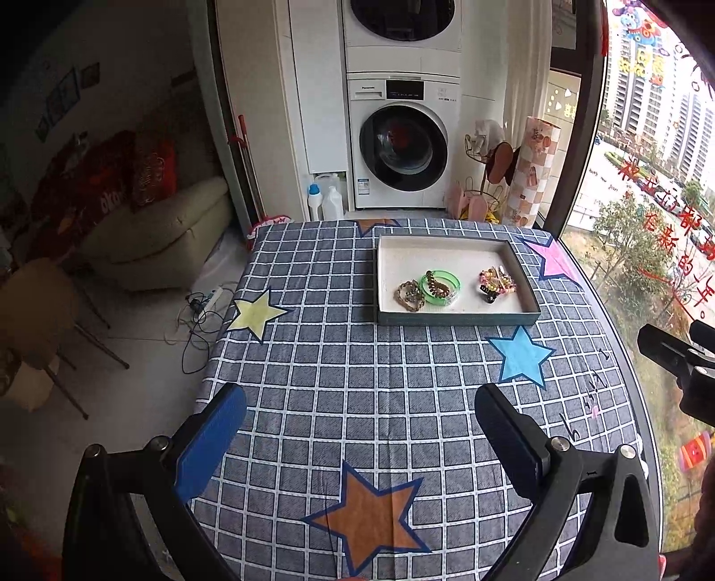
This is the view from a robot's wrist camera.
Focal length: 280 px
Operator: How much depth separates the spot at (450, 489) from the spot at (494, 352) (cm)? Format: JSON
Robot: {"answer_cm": 12.5}
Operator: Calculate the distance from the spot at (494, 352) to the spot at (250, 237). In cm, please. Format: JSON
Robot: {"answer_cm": 120.6}
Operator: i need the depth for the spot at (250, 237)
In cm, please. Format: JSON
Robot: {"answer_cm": 124.9}
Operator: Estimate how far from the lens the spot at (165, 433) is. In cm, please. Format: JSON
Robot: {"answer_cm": 83.0}
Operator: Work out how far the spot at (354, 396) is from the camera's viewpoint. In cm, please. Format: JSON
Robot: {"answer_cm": 37.4}
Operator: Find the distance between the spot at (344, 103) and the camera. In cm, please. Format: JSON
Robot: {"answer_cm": 116.4}
